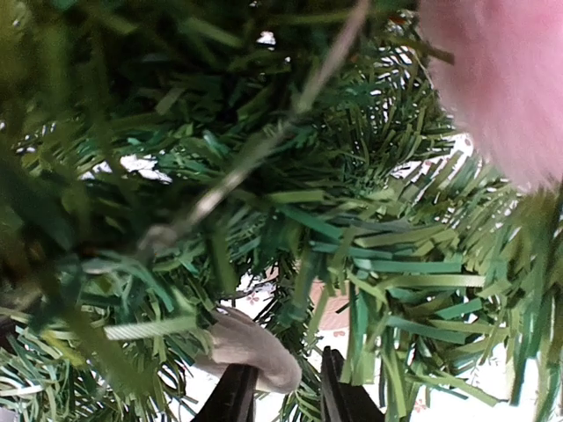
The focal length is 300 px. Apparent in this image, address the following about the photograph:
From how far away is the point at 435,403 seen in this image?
0.646 ft

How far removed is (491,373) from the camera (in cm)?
18.9

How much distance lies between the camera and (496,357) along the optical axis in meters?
0.192

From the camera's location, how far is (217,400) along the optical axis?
6.4cm
